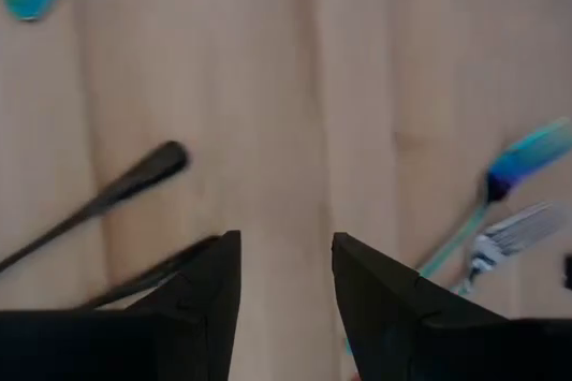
> Name the side of the dark fork at pixel (78, 214) where the blue-handled fork at pixel (518, 171) isn't, right or left. Answer in JSON.
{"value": "left"}
> Scanning the camera image from right to left, does the blue-handled fork at pixel (518, 171) show up earlier than the gripper? Answer in JSON.
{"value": "yes"}
